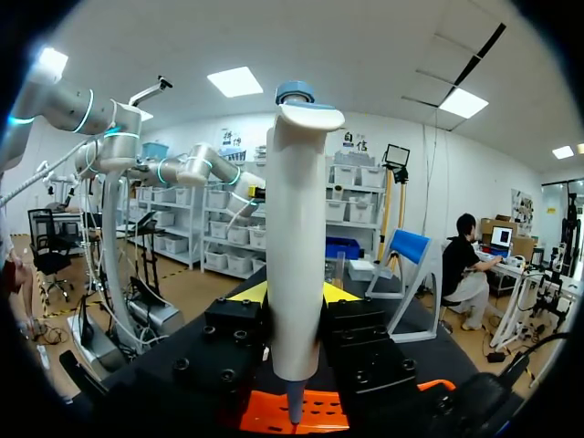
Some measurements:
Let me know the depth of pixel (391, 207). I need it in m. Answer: 2.487
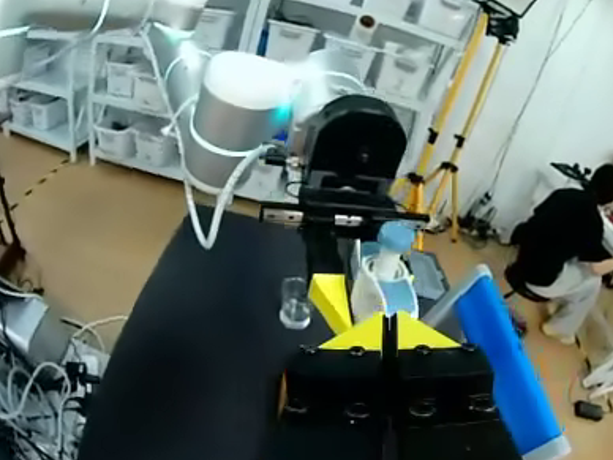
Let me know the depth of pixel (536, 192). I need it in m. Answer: 2.236
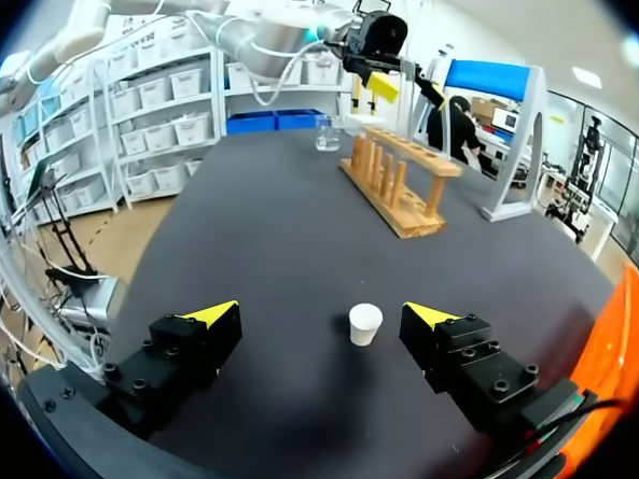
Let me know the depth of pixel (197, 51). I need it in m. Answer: 1.145
